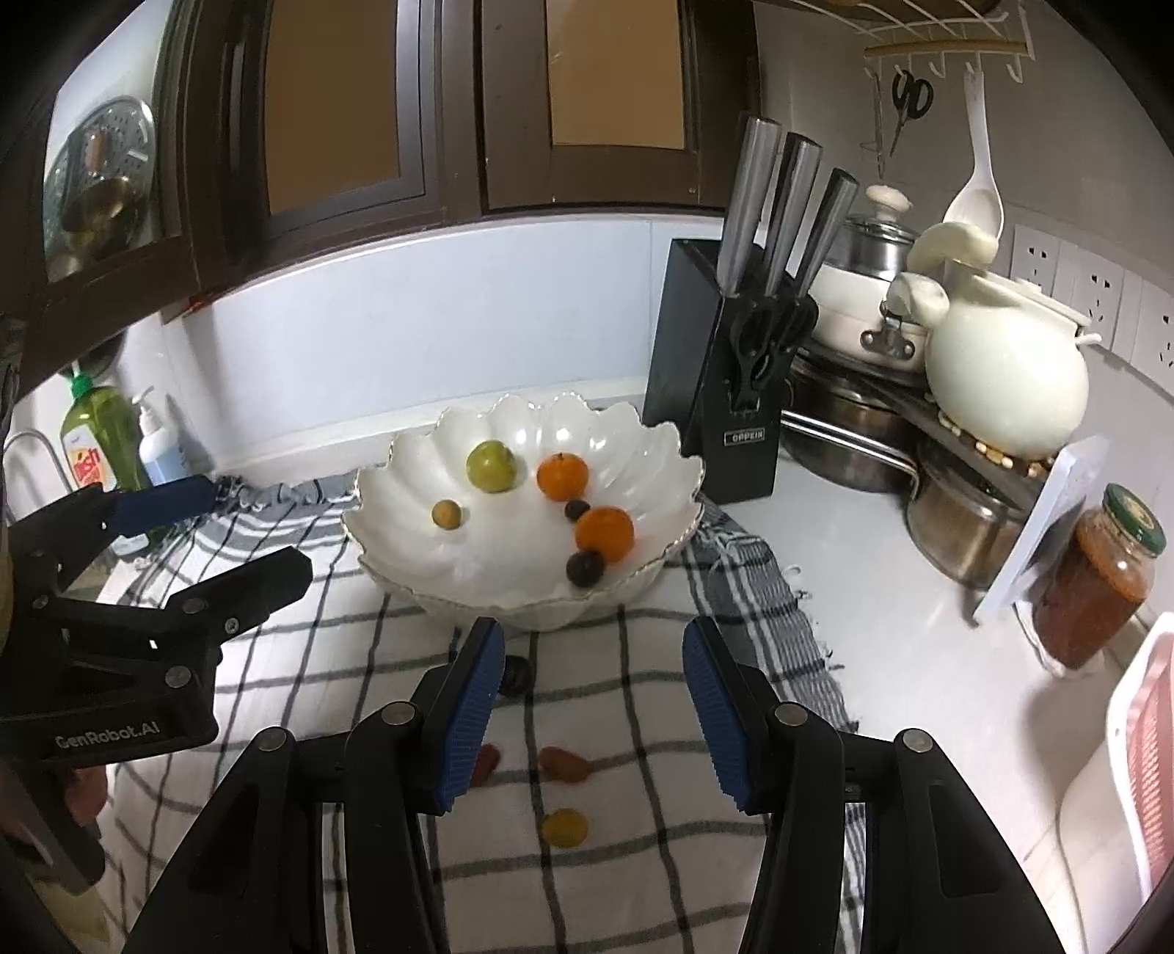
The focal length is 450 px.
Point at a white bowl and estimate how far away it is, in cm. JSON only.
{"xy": [503, 564], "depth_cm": 35.2}
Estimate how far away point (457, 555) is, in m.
0.362
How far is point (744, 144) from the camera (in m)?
0.198
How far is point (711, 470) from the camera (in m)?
0.393
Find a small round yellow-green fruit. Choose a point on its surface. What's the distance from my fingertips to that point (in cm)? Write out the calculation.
Where the fingertips would meet: at (598, 629), depth ≈ 12.9 cm
Small round yellow-green fruit: at (491, 465), depth ≈ 40.6 cm
Forward = object depth - fingertip depth = 40.6 - 12.9 = 27.7 cm
Right of the fingertips ≈ -9.5 cm
Down from the fingertips ≈ -7.2 cm
Total distance = √(forward² + right² + down²) = √(27.7² + (-9.5)² + (-7.2)²) = 30.2 cm
